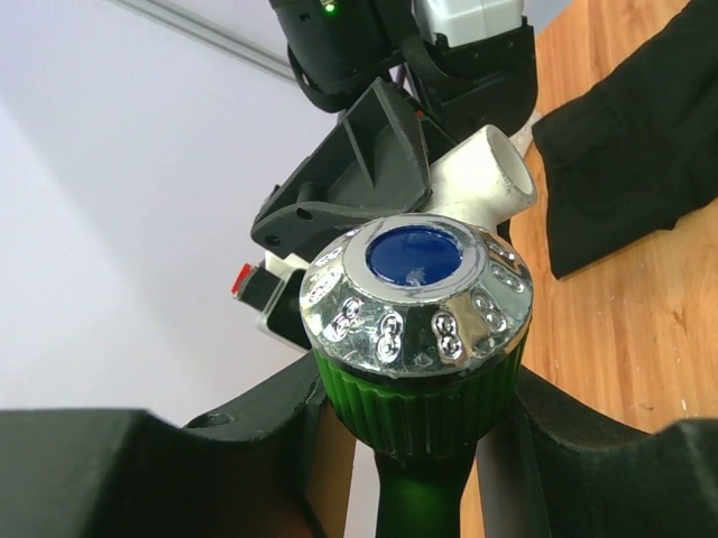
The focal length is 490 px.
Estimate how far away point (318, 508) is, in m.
0.08
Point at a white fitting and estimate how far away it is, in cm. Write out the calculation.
Pixel: (480, 178)
Edge pixels: (451, 151), (499, 223)
Apparent size = √((499 - 451)² + (223 - 151)²) = 87 px
Actual size ≈ 3.0 cm
Distance = focal length × actual size / apparent size = 490 × 3.0 / 87 = 16.9 cm
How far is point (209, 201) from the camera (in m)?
0.78
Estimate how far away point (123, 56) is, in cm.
78.0
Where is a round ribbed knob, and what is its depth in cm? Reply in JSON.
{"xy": [417, 285], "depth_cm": 7.5}
